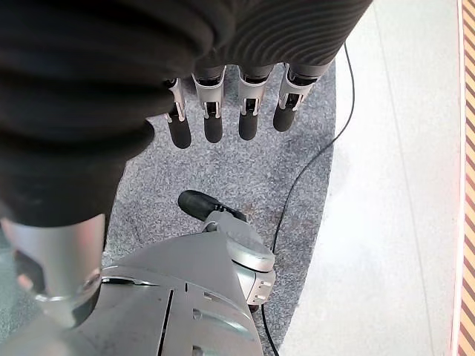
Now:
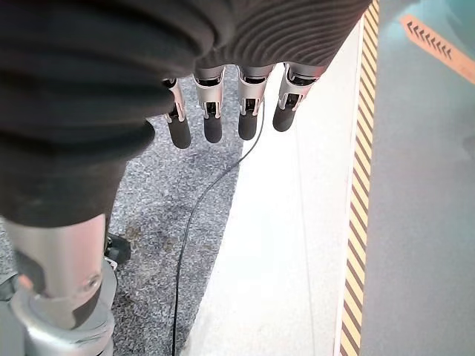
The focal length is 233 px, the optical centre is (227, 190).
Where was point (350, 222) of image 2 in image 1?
[466, 195]
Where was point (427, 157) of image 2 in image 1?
out of view
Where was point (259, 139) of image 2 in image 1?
[351, 119]
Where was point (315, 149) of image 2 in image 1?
[415, 120]
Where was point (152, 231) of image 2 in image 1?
[261, 206]
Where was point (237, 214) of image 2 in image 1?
[335, 191]
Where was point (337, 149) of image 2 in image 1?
[443, 117]
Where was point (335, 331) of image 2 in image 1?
[454, 308]
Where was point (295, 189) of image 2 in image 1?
[396, 163]
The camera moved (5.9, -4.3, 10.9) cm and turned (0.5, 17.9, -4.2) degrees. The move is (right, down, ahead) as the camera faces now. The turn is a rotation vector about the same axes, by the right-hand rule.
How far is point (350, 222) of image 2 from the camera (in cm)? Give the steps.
In image 1: (466, 195)
Lens distortion: small
Corrected for the turn = (466, 195) rotated by (-0.5, -17.9, 4.2) degrees = (349, 207)
Shift in y = 207 - 222 = -15 px
Pixels from centre = 207 - 190 = 17 px
Depth = (focal length * move down - pixels from centre * move ahead) / shift = (233 * (-4.3) - 17 * 10.9) / (-15) = (-1001.9 - 185.3) / (-15) = -1187.2 / (-15) = 79.1 cm
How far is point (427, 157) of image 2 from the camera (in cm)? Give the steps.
In image 1: out of view, so can't triangulate
Depth ~ 96.8 cm
